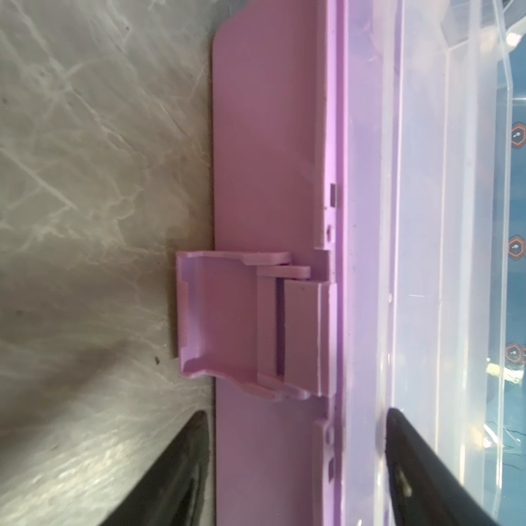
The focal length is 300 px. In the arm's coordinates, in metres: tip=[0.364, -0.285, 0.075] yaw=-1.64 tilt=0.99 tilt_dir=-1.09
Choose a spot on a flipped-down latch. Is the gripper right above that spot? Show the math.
Flipped-down latch: pixel (218, 314)
Going straight down, the gripper lands at: (294, 428)
Offset right in the image ≈ 0.002 m
Offset up in the image ≈ 0.029 m
Image right, in the arm's axes = (cos(yaw), sin(yaw)) = (cos(-1.64), sin(-1.64)) = (-0.069, -0.998)
Image up, in the arm's axes = (-sin(yaw), cos(yaw)) = (0.998, -0.069)
Move = offset right * image right + offset up * image up = 0.002 * (-0.069, -0.998) + 0.029 * (0.998, -0.069) = (0.029, -0.004) m
New position = tip + move = (0.364, -0.285) + (0.029, -0.004) = (0.393, -0.289) m
Length of the move = sqrt(0.029^2 + (-0.004)^2) = 0.029 m
Lined up (within 0.02 m)? 0.029 >= 0.02, so no
